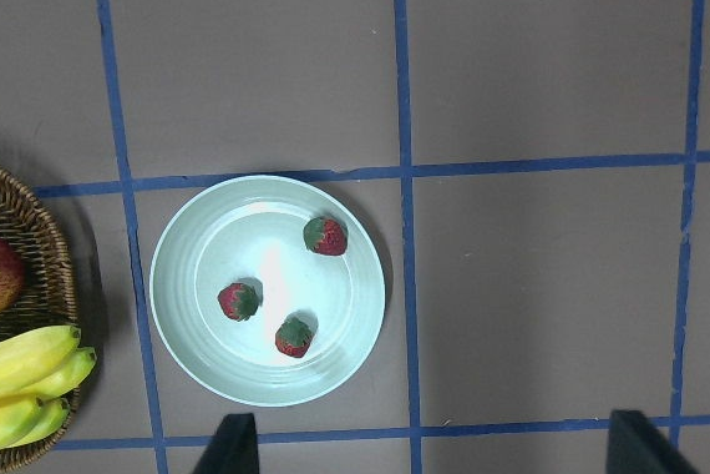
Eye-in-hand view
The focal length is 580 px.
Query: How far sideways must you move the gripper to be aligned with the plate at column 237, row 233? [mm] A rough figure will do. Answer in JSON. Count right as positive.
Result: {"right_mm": -149}
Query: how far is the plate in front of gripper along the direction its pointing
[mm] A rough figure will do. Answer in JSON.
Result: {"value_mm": 343}
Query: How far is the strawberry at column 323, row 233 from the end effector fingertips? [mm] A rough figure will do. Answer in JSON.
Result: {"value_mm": 325}
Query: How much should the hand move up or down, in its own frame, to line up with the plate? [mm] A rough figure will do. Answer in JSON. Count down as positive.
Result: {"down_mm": -10}
